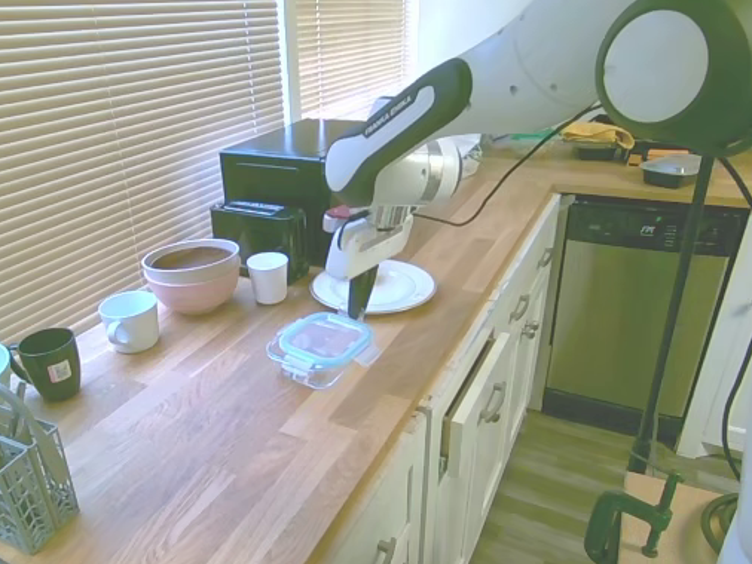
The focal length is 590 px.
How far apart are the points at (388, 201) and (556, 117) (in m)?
0.232
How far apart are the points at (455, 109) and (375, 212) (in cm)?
28.8
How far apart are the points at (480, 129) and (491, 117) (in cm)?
2.1
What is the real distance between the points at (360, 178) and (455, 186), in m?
0.138
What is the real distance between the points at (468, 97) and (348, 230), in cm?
30.0
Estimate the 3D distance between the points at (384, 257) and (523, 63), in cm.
43.9
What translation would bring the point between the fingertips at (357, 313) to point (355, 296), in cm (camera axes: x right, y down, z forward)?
-0.5, -2.9, -2.8
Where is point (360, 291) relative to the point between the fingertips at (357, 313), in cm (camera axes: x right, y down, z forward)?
0.1, -3.6, -3.9
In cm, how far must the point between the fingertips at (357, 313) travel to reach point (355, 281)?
6.9
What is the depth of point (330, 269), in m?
0.848
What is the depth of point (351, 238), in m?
0.821
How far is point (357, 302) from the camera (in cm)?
94.7
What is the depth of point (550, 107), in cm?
52.9
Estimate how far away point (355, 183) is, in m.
0.698
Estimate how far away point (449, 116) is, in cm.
57.2
